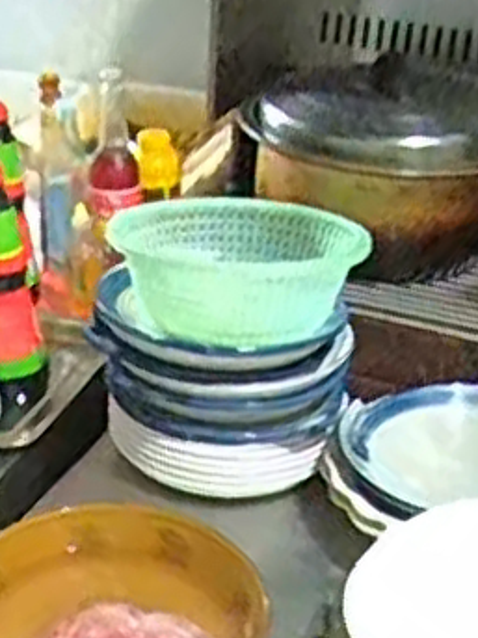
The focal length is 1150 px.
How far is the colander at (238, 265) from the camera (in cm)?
120.6
